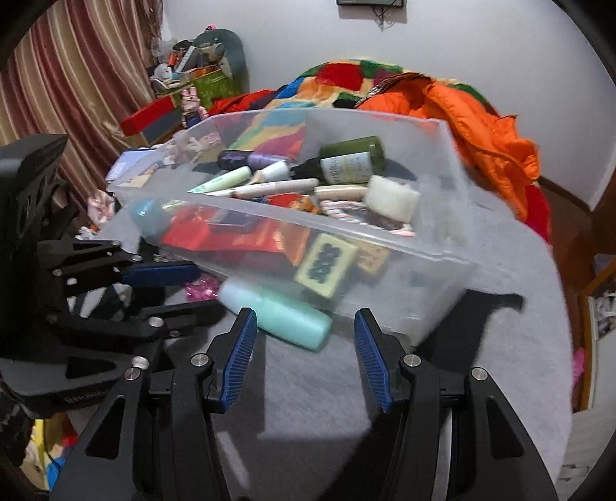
Q1. Of the spot at x=280, y=298 and the spot at x=107, y=237, which sits deeper in the scene?
A1. spot at x=107, y=237

Q2. I want to know how far the spot at x=266, y=292 is from the camera. I need it in centimetres.
A2. 13.9

Q3. Next, the distance between the spot at x=266, y=292 and the spot at x=235, y=303. I need it in centimetres.
A3. 2.1

Q4. Check the photo: how much farther is the spot at x=235, y=303 than the spot at x=373, y=404 (centimetres)?
A4. 3.8

Q5. What margin of depth does the spot at x=275, y=178 have over the spot at x=318, y=422 (centimetres)?
A5. 12.3

Q6. distance the spot at x=107, y=237 and the spot at x=373, y=404
I need it in centimetres.
A6. 32.8

